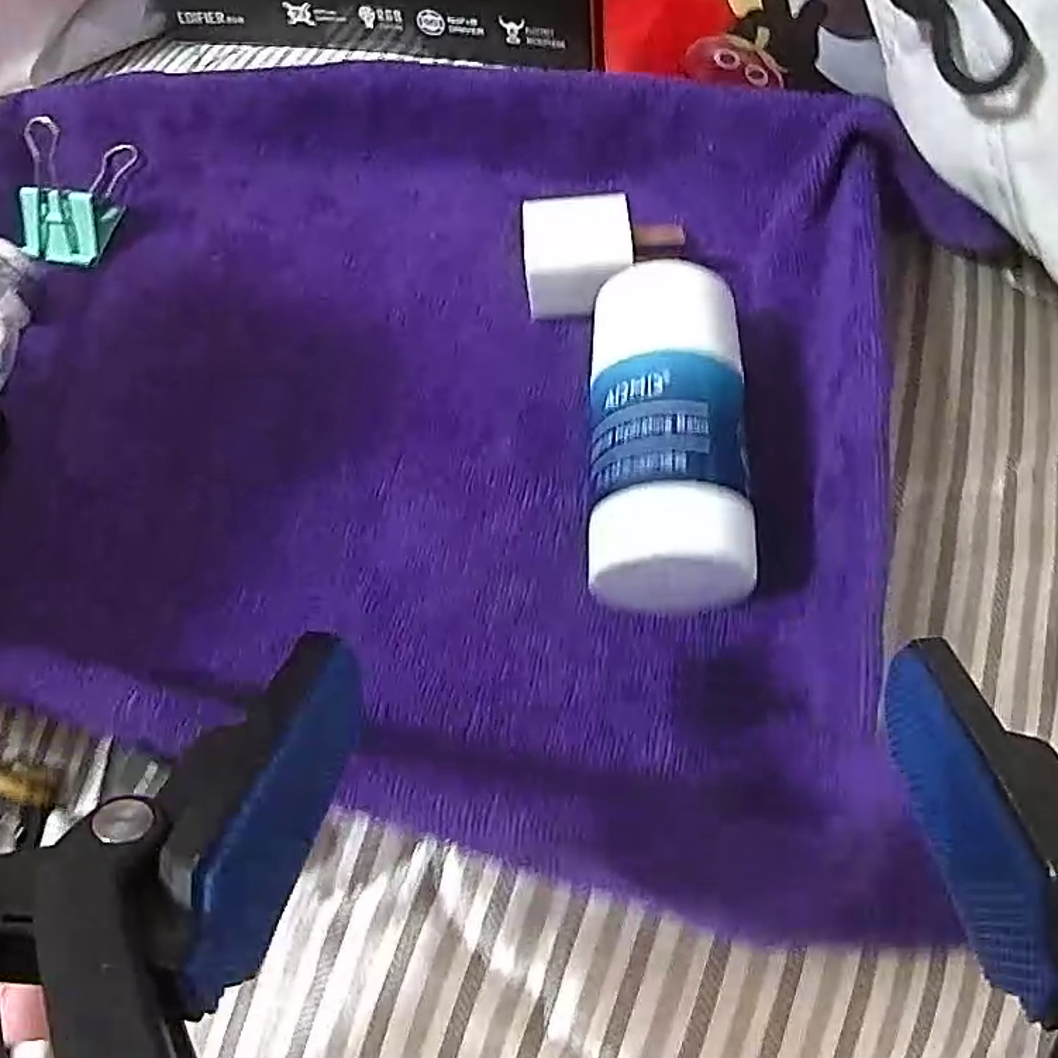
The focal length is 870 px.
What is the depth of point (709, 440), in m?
0.182
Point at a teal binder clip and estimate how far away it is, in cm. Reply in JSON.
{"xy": [66, 226], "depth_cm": 25.4}
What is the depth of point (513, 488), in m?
0.214
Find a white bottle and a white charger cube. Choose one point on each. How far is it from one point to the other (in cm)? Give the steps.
White bottle: pixel (672, 437), depth ~ 18.2 cm
White charger cube: pixel (576, 254), depth ~ 22.2 cm
Offset in the image plane ~ 5.2 cm
Depth offset = 22.2 - 18.2 = 4.0 cm
Straight-line distance = sqrt(offset in the image plane**2 + depth offset**2) = sqrt(5.2**2 + 4.0**2) = 6.6 cm
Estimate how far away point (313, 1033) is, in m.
0.146
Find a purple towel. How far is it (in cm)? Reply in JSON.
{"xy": [327, 381], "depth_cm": 23.3}
